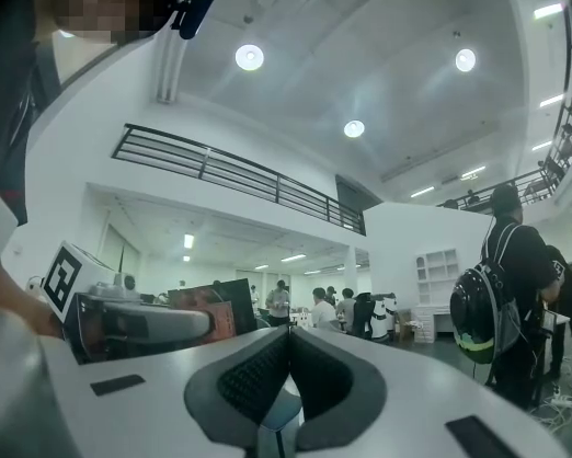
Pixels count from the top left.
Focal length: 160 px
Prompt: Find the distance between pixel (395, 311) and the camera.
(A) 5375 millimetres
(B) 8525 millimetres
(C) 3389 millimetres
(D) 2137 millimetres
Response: (C) 3389 millimetres

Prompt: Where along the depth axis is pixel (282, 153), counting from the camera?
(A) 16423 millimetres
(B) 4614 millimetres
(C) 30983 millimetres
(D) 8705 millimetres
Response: (B) 4614 millimetres

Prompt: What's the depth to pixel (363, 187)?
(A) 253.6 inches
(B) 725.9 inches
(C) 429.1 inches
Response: (A) 253.6 inches

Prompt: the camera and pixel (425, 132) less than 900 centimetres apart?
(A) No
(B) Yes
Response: (B) Yes

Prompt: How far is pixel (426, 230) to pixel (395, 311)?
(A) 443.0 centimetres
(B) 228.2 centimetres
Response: (B) 228.2 centimetres

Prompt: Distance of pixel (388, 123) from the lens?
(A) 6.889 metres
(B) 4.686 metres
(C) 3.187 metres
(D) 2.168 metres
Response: (B) 4.686 metres

